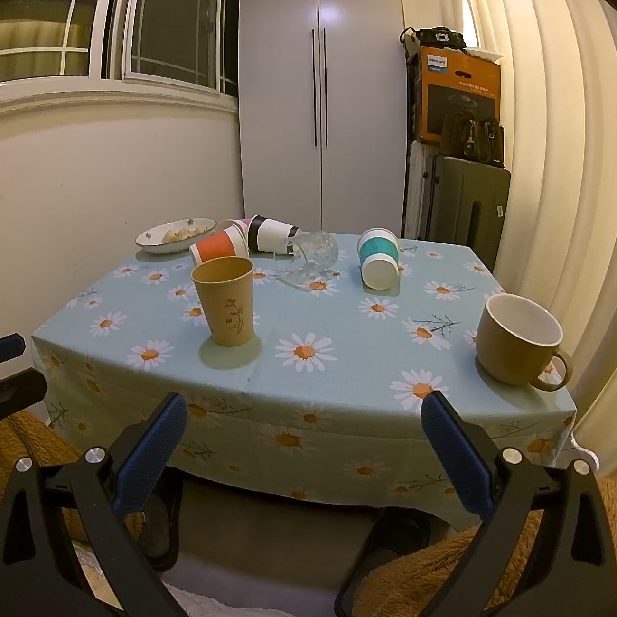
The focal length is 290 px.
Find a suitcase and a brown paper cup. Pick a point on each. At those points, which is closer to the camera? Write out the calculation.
Suitcase: at (465, 196), depth ~ 105.7 cm
Brown paper cup: at (217, 285), depth ~ 28.1 cm
Compare the depths: 28.1 < 105.7
Answer: brown paper cup
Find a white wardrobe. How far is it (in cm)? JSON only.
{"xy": [322, 67], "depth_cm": 124.1}
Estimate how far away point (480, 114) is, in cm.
98.1
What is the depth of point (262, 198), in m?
1.78
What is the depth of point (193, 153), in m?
1.20
